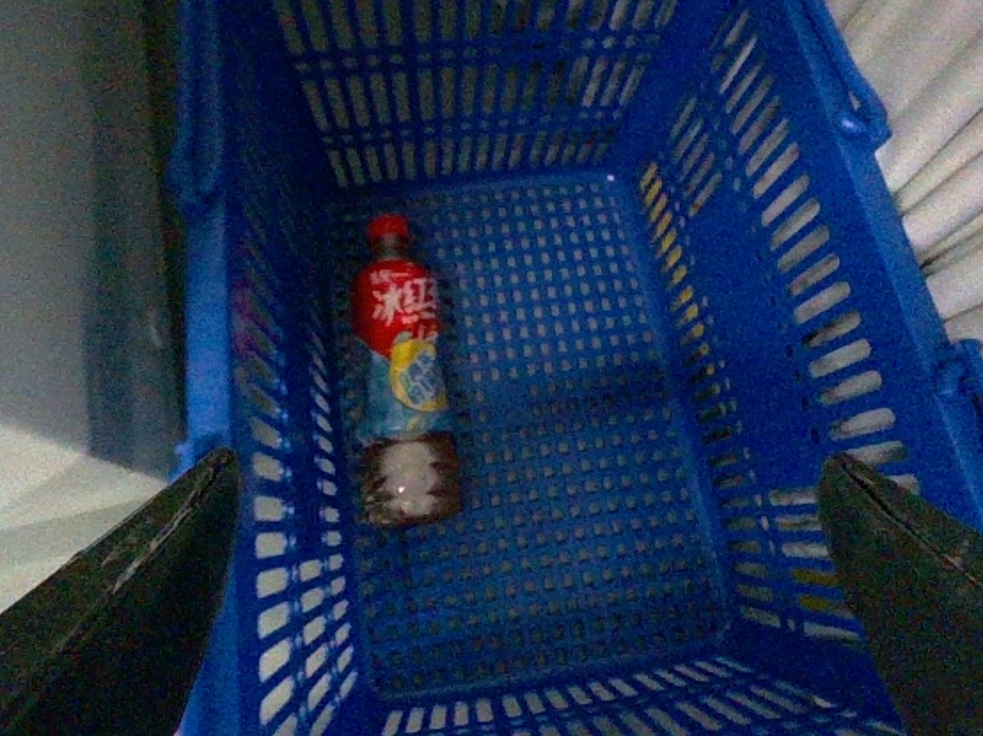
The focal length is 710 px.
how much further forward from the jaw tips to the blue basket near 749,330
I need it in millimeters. roughly 309 millimeters
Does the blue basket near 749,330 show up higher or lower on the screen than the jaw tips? higher
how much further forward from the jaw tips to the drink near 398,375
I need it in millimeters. roughly 321 millimeters
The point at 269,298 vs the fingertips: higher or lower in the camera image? higher
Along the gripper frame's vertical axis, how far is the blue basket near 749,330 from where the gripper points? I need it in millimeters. down: 161 millimeters
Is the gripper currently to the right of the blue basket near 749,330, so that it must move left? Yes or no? no
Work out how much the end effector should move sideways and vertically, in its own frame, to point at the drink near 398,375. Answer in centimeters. left: 5.5 centimeters, then down: 20.4 centimeters
